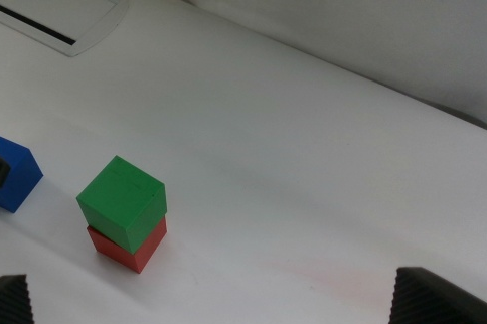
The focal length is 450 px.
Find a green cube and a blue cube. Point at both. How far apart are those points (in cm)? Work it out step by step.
Green cube: at (122, 199), depth ≈ 36.4 cm
Blue cube: at (8, 196), depth ≈ 44.8 cm
Gap across the image ≈ 12.6 cm
Depth gap = 44.8 - 36.4 = 8.4 cm
Straight-line distance = √(gap across the image² + depth gap²) = √(12.6² + 8.4²) = 15.1 cm
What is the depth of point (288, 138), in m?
0.525
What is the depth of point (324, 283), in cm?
44.0
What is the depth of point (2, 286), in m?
0.102
